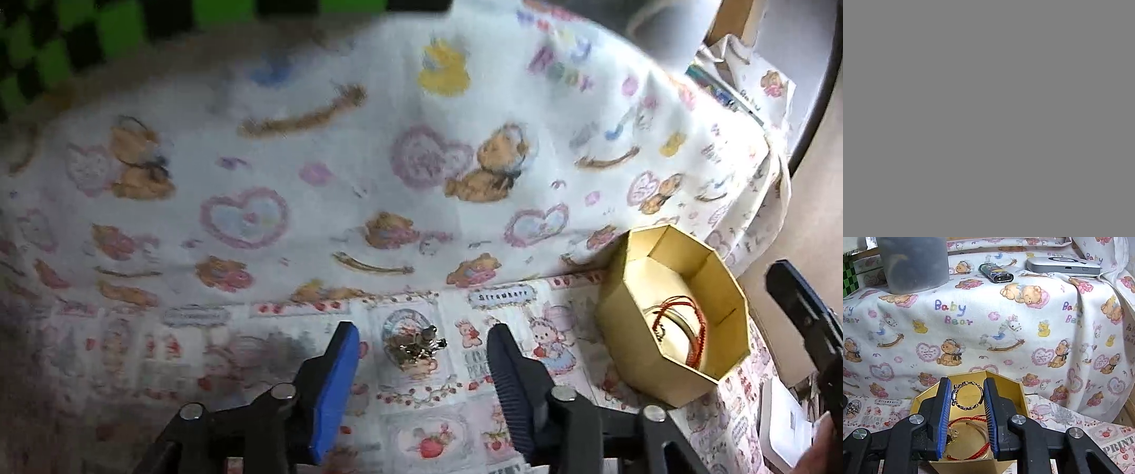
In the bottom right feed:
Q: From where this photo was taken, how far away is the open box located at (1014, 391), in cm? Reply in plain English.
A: The distance between the lens and the open box located at (1014, 391) is 21.4 centimetres.
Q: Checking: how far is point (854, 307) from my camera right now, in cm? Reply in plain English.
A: The camera sees point (854, 307) at a depth of 17.0 centimetres.
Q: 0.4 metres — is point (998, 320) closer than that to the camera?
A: Yes.
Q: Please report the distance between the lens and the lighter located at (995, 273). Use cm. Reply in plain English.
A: The lighter located at (995, 273) appears at a camera distance of 19.0 centimetres.
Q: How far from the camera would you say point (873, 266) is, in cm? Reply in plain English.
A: Point (873, 266) sits 24.1 centimetres from the camera.
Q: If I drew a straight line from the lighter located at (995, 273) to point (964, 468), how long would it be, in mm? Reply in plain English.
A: The 3D distance between the lighter located at (995, 273) and point (964, 468) comes to 190 millimetres.
